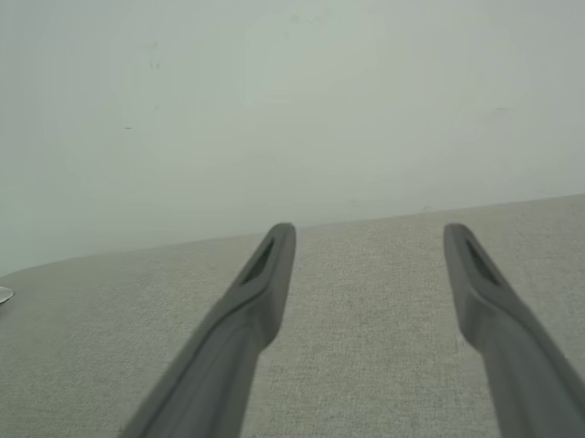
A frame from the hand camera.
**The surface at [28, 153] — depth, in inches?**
About 33.8 in.

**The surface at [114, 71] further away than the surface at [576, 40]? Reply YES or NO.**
YES

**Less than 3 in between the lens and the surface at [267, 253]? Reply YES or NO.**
NO

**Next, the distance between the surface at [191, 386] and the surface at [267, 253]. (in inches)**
Around 1.5 in, point to point.

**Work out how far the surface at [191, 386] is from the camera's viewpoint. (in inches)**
Its depth is about 2.7 in.

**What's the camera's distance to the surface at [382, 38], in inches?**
It's roughly 21.8 in from the lens.

